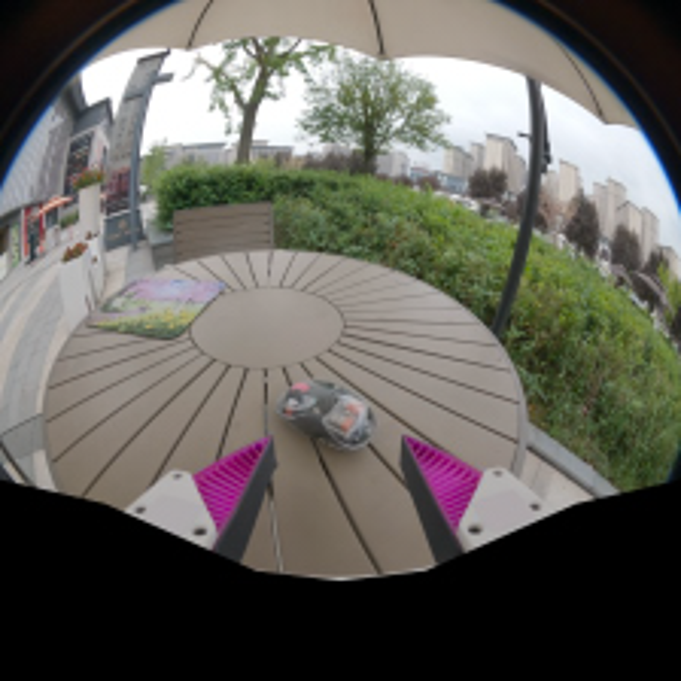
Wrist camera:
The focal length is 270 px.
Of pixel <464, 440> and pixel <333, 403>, pixel <464, 440> is lower.
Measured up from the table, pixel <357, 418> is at 3 centimetres.
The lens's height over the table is 22 centimetres.
